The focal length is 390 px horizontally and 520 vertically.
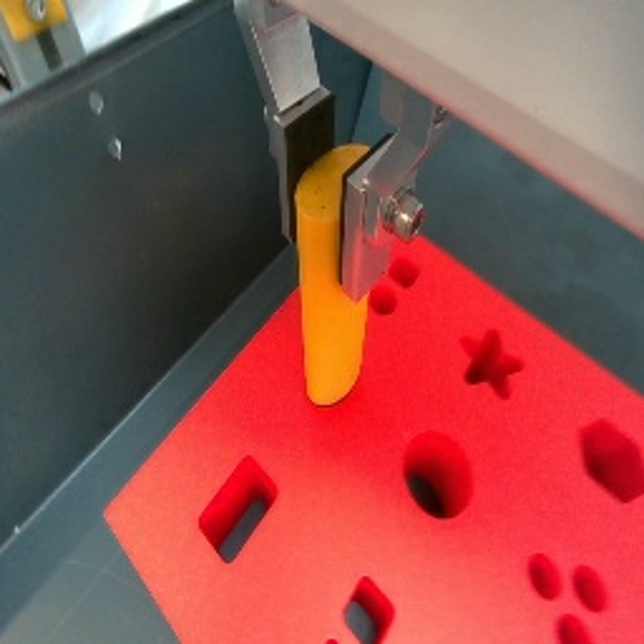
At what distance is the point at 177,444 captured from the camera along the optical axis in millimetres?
205

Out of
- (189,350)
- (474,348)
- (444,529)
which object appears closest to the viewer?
(444,529)

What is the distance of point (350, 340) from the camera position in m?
0.182

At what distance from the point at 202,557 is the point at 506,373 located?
7.50 inches

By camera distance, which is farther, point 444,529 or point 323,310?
point 444,529

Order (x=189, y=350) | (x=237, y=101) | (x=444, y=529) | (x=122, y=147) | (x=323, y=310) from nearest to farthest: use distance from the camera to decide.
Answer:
(x=323, y=310), (x=444, y=529), (x=122, y=147), (x=237, y=101), (x=189, y=350)

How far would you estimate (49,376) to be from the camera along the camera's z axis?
0.727ft

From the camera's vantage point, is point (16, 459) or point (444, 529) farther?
point (16, 459)

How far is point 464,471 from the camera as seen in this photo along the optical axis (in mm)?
208

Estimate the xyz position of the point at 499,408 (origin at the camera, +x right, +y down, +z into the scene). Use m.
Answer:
(0.103, 0.036, 0.218)

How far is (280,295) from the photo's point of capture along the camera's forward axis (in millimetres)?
316

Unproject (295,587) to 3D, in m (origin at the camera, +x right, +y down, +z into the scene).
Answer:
(-0.009, 0.090, 0.176)

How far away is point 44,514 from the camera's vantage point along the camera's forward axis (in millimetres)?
235

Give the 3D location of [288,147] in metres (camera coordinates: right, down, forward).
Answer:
(-0.009, -0.044, 0.132)

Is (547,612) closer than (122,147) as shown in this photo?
Yes

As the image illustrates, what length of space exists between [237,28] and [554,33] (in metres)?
0.237

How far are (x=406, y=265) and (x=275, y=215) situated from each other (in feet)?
0.373

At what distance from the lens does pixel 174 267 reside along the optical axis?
265 mm

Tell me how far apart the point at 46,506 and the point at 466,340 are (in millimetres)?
268

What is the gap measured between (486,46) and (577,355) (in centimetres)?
22.1

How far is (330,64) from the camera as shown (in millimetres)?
318

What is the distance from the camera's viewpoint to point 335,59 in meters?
0.320

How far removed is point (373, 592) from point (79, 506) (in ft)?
0.591
